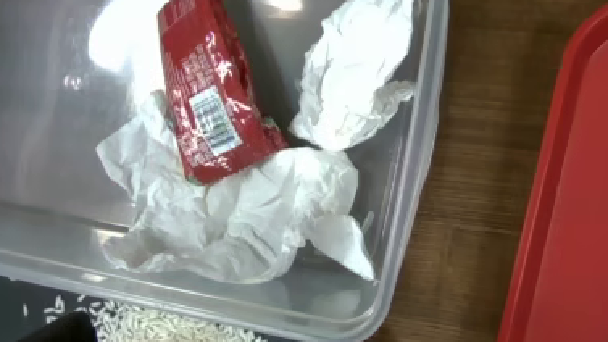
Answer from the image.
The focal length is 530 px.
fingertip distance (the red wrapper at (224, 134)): 18.5 cm
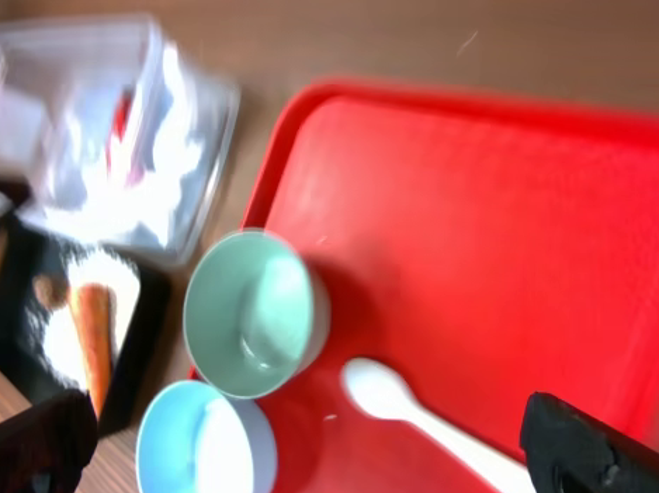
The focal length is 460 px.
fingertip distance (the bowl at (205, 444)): 32.6 cm
